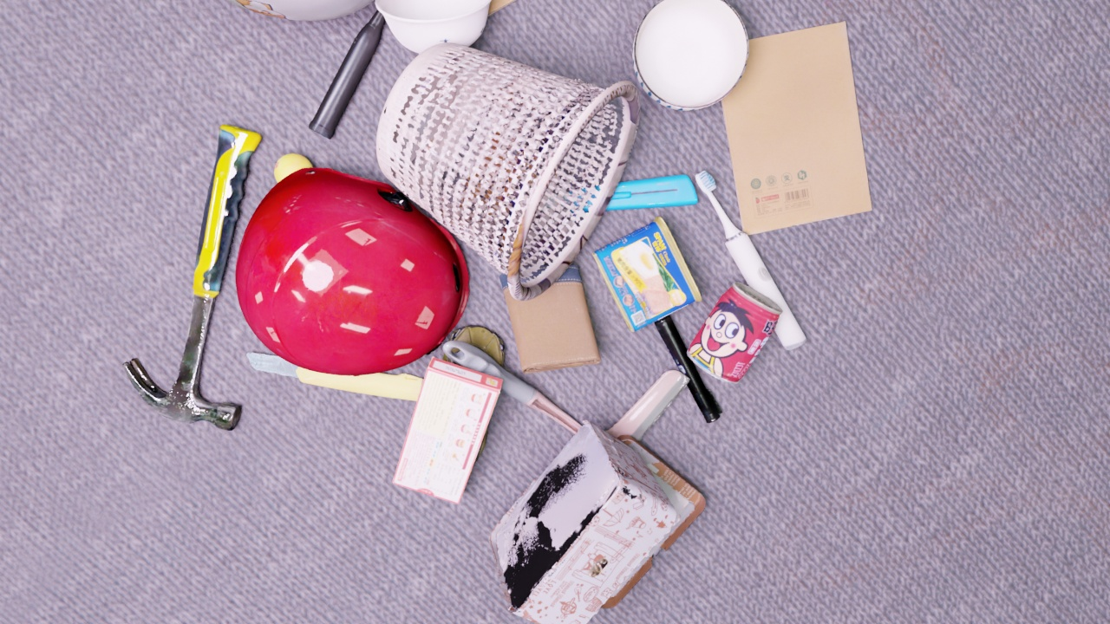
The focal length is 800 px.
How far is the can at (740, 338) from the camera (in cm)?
85.5
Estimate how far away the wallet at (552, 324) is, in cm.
84.0
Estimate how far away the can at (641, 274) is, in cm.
86.0
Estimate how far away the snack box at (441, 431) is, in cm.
83.3
